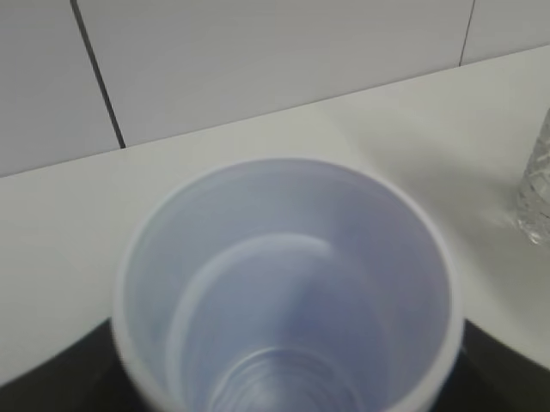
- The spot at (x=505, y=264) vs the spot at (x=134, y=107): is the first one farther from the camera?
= No
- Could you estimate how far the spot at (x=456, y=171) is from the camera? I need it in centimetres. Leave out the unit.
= 35.7
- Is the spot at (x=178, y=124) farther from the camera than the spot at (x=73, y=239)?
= Yes
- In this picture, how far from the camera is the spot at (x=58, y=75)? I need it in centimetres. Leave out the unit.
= 35.6
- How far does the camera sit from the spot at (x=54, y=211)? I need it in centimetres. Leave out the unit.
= 34.8
